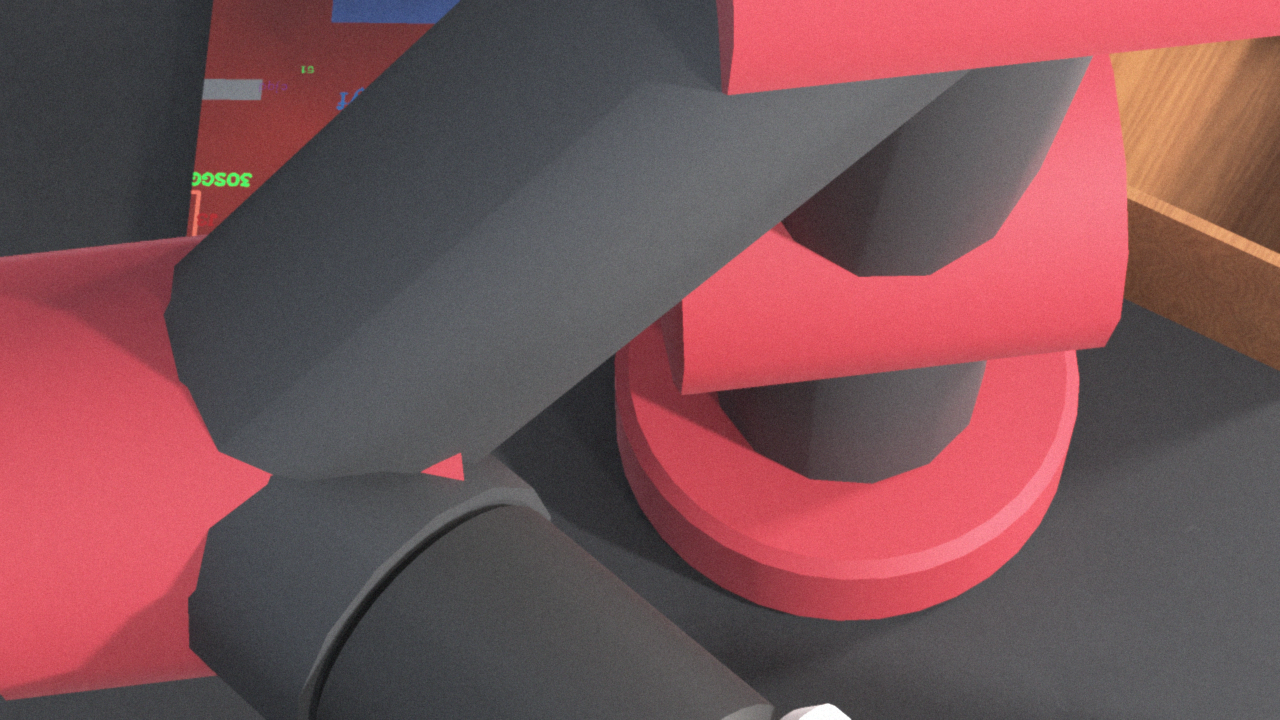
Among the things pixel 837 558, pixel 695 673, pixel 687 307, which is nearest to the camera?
pixel 695 673

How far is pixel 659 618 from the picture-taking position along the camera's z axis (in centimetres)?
63.8

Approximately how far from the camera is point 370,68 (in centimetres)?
93.7

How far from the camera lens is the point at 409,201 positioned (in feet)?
1.97

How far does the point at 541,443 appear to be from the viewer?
88.0 cm

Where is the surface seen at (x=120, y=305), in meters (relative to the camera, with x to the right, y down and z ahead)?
(-0.116, -0.012, 0.653)

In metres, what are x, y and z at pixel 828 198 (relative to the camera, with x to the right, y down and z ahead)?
(0.044, -0.038, 0.682)

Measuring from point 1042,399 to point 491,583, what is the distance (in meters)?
0.27

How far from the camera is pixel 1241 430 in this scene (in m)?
0.88

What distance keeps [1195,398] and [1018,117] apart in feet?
0.91

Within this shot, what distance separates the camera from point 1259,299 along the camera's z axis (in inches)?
34.18

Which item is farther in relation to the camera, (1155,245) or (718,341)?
(1155,245)

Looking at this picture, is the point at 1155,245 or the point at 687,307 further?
the point at 1155,245

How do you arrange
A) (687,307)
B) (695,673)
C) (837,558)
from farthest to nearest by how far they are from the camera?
(837,558) → (687,307) → (695,673)

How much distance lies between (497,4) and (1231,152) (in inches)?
15.76

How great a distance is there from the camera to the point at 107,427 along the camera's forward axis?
64.0cm

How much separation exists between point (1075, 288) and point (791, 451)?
122 millimetres

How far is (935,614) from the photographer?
33.53 inches

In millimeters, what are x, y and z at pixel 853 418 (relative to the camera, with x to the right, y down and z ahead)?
(59, 16, 802)

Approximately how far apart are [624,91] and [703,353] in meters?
0.17

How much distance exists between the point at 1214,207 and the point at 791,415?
0.614 ft

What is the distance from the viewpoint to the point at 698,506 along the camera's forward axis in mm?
830
